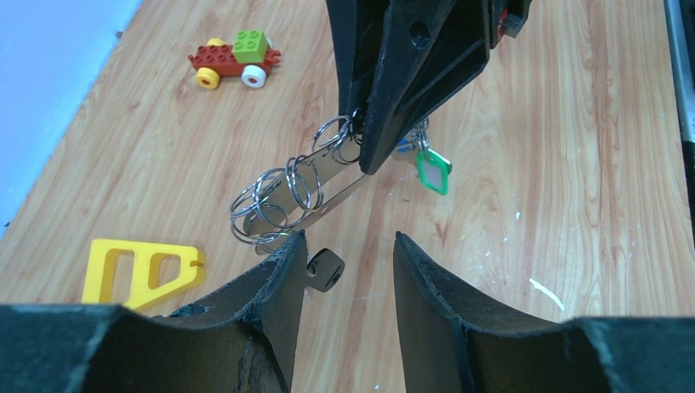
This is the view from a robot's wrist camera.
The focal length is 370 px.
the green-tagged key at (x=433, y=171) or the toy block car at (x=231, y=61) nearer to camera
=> the green-tagged key
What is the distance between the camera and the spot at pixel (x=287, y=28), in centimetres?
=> 49.3 centimetres
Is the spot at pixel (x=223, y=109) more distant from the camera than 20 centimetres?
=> yes
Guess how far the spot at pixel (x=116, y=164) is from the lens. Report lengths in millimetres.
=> 453 millimetres
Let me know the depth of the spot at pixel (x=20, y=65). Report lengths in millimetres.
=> 457 millimetres
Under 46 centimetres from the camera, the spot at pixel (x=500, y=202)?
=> yes
